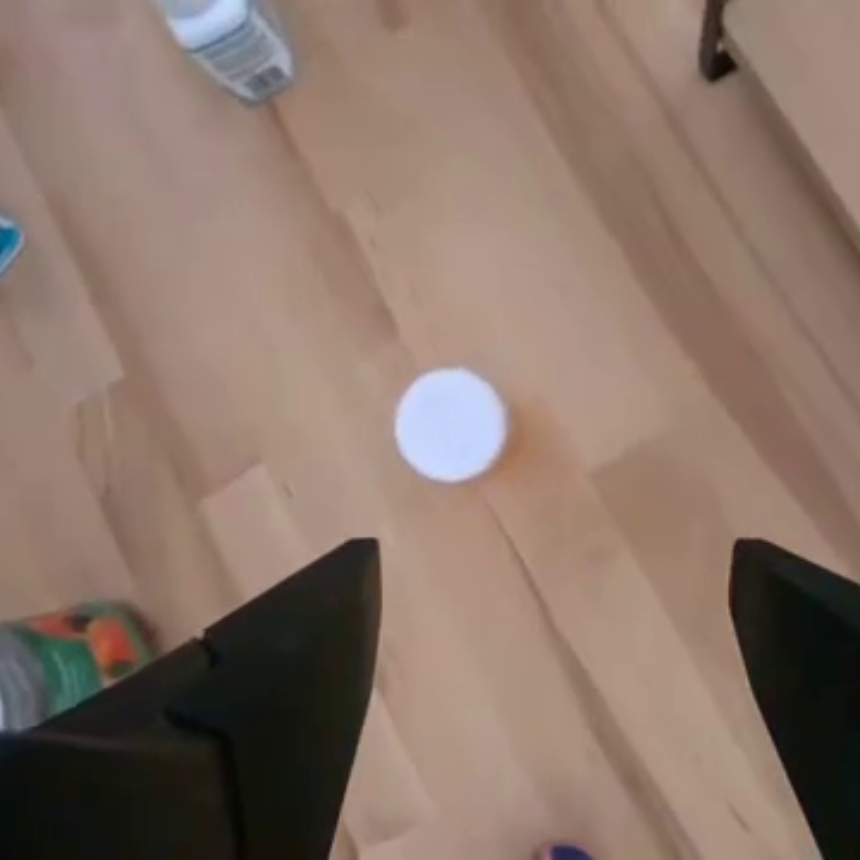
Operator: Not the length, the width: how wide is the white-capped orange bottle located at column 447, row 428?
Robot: 45 mm
